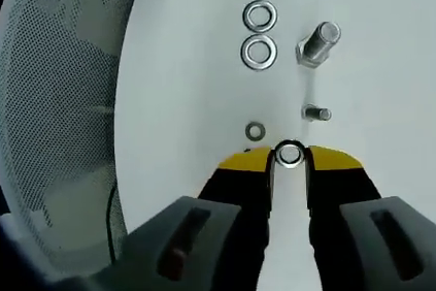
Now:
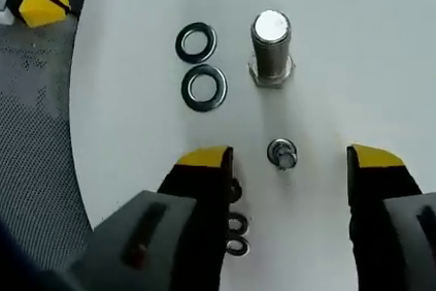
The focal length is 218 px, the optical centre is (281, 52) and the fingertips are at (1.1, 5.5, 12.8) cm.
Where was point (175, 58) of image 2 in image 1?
[240, 23]
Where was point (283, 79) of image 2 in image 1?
[319, 64]
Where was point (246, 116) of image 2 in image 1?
[285, 81]
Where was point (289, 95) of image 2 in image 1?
[317, 74]
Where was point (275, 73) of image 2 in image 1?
[315, 58]
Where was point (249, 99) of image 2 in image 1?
[291, 70]
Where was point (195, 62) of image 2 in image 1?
[255, 31]
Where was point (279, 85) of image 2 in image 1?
[315, 66]
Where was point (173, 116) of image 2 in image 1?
[230, 67]
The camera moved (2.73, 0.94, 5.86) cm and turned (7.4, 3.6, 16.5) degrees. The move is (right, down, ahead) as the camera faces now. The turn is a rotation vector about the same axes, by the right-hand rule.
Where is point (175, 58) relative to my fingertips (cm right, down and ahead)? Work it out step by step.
Match in image 1: (240, 23)
Lens distortion: too large to triangulate
Depth by eye ≈ 16.3 cm
Right of the camera ≈ -8.7 cm
Down from the camera ≈ 0.5 cm
Offset = (right, down, depth) - fingertips = (-8.7, 0.5, 16.3) - (1.1, 5.5, 12.8) = (-9.8, -5.0, 3.5) cm
Between the fingers? no
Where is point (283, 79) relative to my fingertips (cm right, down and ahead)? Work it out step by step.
Match in image 1: (319, 64)
Lens distortion: small
Corrected for the turn = (319, 64) rotated by (-7.4, -3.6, -16.5) degrees = (311, 83)
Parallax in x = 311 - 283 = 28 px
Pixels from centre = 311 - 281 = 30 px
Depth = (focal length · move right - pixels from centre · move ahead) / parallax = (218 · 2.73 - 30 · 5.86) / 28 = (595.14 - 175.8) / 28 = 419.34 / 28 = 15.0 cm
Right of the camera = (x - centre x) · depth / focal length = (283 - 281) · 15.0 / 218 = 0.1 cm
Down from the camera = (y - centre y) · depth / focal length = (79 - 52) · 15.0 / 218 = 1.9 cm
Offset = (right, down, depth) - fingertips = (0.1, 1.9, 15.0) - (1.1, 5.5, 12.8) = (-1.0, -3.6, 2.2) cm
Between the fingers? no
